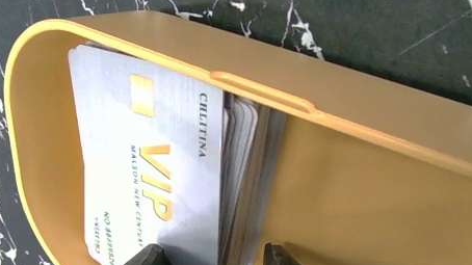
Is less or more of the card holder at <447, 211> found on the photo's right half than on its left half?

more

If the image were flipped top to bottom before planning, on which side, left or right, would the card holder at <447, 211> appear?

right

